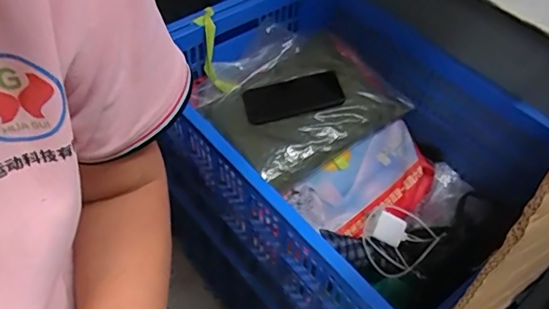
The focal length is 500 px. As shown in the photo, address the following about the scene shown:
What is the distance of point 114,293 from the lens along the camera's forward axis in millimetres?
364

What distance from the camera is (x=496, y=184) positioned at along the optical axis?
849 millimetres

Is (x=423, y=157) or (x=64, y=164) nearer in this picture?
(x=64, y=164)

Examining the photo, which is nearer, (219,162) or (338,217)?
(219,162)

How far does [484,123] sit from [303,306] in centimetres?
41.4

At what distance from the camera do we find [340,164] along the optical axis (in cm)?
86.6

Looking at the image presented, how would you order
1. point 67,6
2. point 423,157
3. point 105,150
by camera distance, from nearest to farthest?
point 67,6
point 105,150
point 423,157

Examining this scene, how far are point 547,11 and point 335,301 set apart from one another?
460 mm

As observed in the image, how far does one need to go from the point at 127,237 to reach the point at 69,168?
0.132 m

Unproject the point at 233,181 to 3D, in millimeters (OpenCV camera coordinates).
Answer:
(-61, 40, 748)

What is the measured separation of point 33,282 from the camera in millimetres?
282

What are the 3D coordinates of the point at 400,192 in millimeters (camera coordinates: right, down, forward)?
(215, 65, 859)

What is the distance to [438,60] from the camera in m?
0.840

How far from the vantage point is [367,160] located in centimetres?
87.0

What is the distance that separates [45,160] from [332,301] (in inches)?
19.43

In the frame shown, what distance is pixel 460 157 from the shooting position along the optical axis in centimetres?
88.8

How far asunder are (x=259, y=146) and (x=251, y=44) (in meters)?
0.217

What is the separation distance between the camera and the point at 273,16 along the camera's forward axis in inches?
36.81

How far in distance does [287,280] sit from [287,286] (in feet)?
0.042

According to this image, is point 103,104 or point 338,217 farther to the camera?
point 338,217

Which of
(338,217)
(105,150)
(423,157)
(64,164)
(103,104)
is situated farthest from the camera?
(423,157)

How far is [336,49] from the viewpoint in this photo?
938 mm

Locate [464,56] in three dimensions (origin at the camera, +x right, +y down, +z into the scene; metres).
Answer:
(0.299, -0.154, 0.790)
